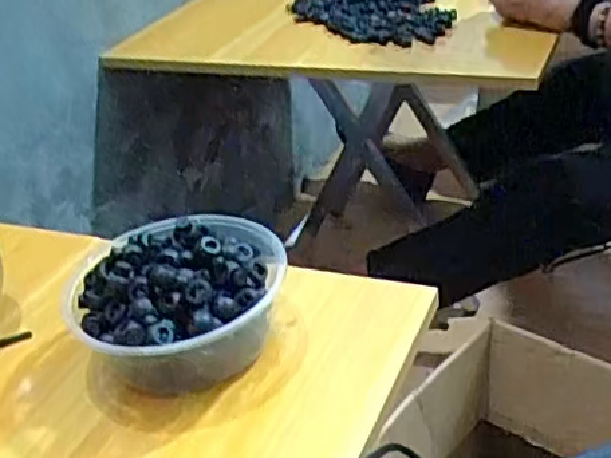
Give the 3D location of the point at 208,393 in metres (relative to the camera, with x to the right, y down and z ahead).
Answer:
(-0.059, 0.100, 0.482)

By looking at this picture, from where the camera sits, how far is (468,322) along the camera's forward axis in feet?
4.109

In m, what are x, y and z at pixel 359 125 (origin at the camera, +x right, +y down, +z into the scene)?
(0.098, -0.187, 1.421)

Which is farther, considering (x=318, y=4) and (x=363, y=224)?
(x=363, y=224)

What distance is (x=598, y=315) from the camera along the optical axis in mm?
1245

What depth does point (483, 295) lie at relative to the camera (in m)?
1.222

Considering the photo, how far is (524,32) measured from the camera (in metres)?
0.973

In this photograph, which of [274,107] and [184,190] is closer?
[184,190]

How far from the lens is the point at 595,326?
48.70 inches

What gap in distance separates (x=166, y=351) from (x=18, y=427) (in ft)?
0.394

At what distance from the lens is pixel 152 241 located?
1.709 ft

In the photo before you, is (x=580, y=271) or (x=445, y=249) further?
(x=580, y=271)

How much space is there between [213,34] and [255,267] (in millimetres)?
847

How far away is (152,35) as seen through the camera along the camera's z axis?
1157 millimetres

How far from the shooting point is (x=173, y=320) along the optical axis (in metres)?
0.466

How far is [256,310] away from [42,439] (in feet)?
0.494

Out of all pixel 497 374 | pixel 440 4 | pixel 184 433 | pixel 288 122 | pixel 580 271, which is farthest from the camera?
pixel 288 122

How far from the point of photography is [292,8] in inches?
42.26

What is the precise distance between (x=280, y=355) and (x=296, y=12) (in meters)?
0.652

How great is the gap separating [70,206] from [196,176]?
30.8cm

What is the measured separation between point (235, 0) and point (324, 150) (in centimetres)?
43.1

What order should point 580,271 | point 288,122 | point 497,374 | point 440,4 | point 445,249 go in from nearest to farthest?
point 497,374
point 440,4
point 445,249
point 580,271
point 288,122

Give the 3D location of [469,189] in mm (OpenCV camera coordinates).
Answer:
(321, -77, 1535)
